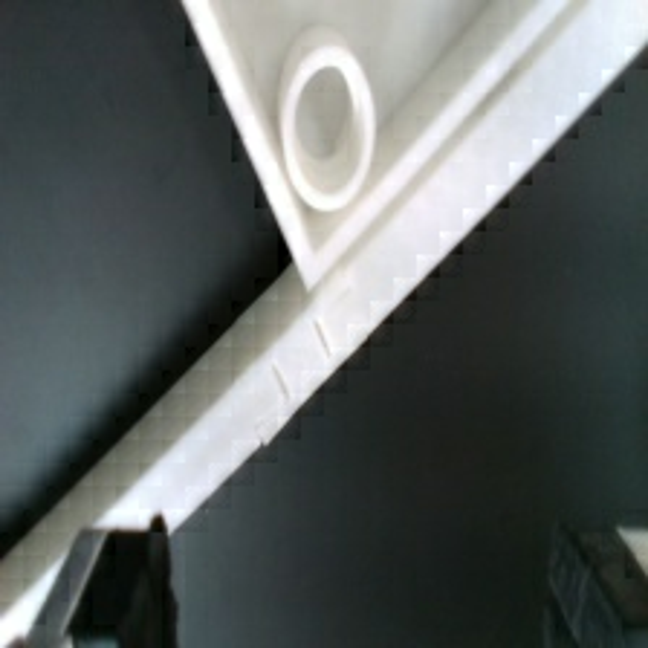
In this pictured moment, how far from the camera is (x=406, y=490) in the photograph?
9.63 inches

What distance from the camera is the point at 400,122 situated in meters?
0.179

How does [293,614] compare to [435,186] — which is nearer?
[435,186]

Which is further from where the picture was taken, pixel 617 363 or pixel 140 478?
pixel 617 363

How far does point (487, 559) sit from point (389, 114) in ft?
0.540

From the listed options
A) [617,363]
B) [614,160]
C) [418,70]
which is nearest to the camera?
[418,70]

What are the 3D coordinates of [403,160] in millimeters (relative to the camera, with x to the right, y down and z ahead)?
(28, -33, 168)

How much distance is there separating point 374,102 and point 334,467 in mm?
105

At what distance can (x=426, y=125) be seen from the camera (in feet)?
0.551

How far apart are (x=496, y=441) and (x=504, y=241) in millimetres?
66

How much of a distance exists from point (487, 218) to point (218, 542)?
0.159 meters

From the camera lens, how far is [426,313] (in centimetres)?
21.6

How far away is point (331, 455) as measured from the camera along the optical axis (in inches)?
9.10

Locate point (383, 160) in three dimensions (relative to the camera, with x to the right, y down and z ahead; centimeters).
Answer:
(2.1, -3.4, 17.3)

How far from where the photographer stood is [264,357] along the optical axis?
7.15 inches

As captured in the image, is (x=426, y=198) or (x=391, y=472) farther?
(x=391, y=472)

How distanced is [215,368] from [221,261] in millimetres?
26

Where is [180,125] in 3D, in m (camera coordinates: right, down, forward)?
(-0.057, -0.042, 0.177)

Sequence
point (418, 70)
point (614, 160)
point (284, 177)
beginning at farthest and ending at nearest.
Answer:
point (614, 160), point (418, 70), point (284, 177)

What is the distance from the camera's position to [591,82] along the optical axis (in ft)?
0.553

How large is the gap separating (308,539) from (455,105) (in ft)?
0.480

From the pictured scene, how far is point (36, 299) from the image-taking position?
0.187 metres

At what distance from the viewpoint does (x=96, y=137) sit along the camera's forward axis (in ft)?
0.569
